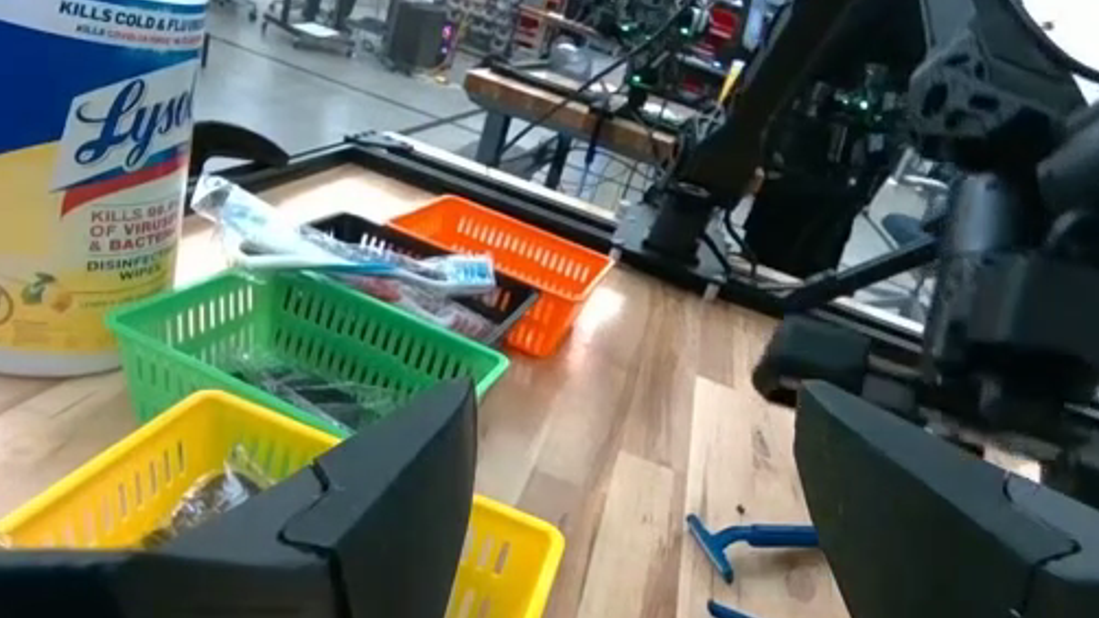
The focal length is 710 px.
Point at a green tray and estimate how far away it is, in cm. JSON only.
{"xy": [294, 316], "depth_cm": 40.5}
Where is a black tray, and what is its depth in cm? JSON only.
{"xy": [513, 305], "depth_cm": 49.1}
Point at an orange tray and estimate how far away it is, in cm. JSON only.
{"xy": [541, 259], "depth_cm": 60.7}
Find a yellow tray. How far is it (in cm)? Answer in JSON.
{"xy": [108, 502], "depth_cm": 23.6}
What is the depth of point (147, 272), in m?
0.348
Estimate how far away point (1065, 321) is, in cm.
25.2
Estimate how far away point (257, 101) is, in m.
2.900
